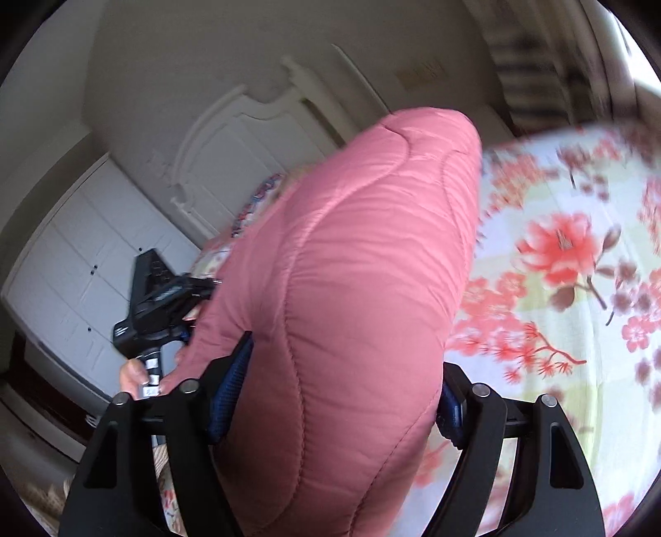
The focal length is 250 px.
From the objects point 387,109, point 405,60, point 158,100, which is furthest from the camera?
point 158,100

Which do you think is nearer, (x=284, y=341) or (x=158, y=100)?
(x=284, y=341)

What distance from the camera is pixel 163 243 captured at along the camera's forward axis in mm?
2001

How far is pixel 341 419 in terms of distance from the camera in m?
0.066

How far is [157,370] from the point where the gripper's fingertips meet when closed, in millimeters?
183

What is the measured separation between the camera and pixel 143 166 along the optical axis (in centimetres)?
159.0

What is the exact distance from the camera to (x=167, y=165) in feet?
4.922

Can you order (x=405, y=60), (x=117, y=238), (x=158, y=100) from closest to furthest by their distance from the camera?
1. (x=405, y=60)
2. (x=158, y=100)
3. (x=117, y=238)

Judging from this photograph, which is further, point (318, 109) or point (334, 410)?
point (318, 109)

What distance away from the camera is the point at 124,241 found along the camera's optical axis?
1.698 meters

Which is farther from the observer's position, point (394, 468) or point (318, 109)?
point (318, 109)

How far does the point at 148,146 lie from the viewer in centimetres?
139.6

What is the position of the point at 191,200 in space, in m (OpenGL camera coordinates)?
(-1.061, 0.561, -1.675)

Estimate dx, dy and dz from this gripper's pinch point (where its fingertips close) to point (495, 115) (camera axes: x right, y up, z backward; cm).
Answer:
(49.3, 51.1, -40.8)

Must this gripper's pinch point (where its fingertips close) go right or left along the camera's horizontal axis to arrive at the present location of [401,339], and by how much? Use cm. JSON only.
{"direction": "right", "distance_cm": 2.0}

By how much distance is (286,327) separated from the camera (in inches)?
3.22

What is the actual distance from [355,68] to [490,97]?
1.695 feet

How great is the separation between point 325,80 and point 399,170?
1.031m

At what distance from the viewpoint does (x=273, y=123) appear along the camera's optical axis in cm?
101.1

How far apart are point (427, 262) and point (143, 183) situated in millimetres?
2571

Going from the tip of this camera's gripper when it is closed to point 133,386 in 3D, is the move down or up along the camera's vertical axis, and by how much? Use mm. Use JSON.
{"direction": "down", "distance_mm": 71}

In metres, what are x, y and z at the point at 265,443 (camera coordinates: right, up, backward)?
(-0.022, -0.056, -0.069)

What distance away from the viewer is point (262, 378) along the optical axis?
3.14 inches

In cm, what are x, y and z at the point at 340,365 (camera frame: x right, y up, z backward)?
(0.3, -2.7, -7.2)

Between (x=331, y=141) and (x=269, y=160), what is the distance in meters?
0.365

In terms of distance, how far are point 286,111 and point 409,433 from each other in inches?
46.78

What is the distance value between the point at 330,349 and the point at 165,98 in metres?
1.782
